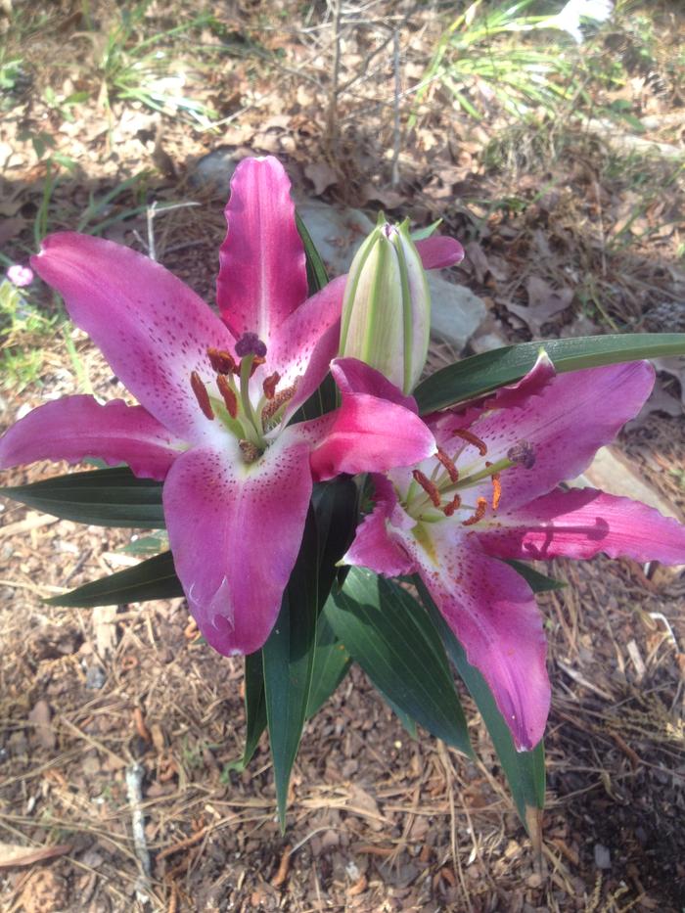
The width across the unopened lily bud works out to 3.2 cm.
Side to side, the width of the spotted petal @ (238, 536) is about 4.9 cm.
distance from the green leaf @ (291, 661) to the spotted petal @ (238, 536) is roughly 8.0 cm
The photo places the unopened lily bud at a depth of 37.4 cm.
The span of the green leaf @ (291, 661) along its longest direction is 13.4 cm.
